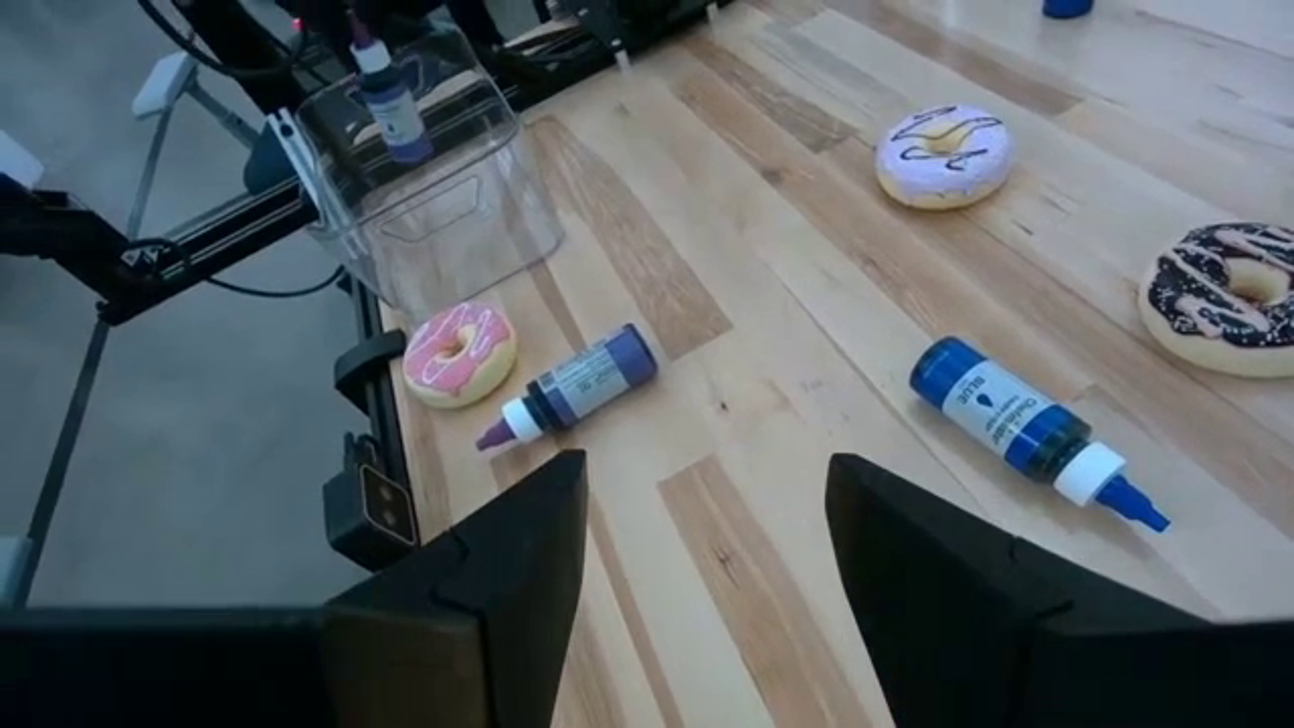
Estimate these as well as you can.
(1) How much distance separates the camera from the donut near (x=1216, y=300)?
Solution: Estimated at 30.3 centimeters.
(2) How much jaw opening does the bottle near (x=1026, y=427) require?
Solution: Looks like 3.3 centimeters.
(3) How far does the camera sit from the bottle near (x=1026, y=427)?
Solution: 29.1 centimeters.
